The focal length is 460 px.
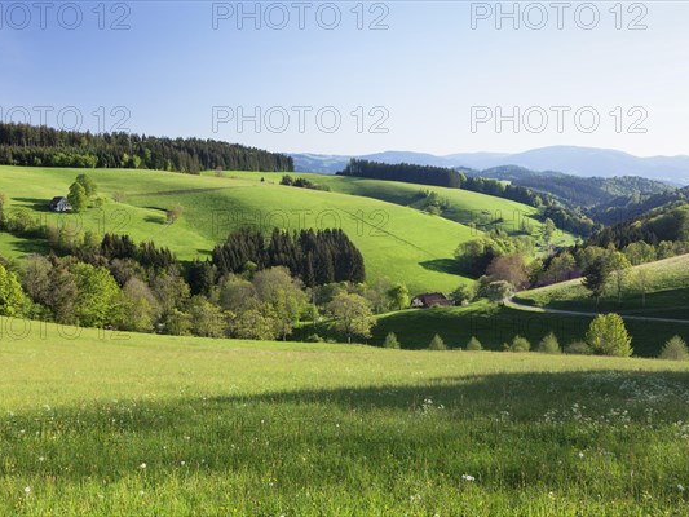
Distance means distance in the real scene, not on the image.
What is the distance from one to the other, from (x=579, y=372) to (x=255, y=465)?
20.2 m

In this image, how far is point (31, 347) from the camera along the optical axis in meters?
37.9

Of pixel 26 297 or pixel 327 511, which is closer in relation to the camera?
pixel 327 511

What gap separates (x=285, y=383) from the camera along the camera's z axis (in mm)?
17826

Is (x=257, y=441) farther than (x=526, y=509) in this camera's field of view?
Yes

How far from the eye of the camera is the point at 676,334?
255ft

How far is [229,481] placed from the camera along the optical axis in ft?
17.7

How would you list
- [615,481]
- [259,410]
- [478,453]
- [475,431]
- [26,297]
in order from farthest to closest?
[26,297], [259,410], [475,431], [478,453], [615,481]

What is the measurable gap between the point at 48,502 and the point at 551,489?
5536mm

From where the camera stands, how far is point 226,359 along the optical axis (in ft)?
115

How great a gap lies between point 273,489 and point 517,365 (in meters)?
28.0

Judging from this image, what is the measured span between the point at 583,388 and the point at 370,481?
13209mm

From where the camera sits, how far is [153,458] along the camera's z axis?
6.65 metres

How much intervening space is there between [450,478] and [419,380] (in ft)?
43.4

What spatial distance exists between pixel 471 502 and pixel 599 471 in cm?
225

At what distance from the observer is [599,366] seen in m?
28.6

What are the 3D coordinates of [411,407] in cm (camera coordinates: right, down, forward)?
(163, 364, 1113)

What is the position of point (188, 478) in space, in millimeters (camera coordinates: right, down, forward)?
(-1888, 2662, 5481)

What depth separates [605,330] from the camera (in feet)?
225

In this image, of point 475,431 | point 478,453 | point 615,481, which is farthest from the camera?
point 475,431

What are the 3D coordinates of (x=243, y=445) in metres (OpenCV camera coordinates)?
(-1.63, 3.02, 7.35)

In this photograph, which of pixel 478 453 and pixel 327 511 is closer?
pixel 327 511

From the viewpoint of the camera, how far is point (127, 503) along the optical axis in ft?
15.3
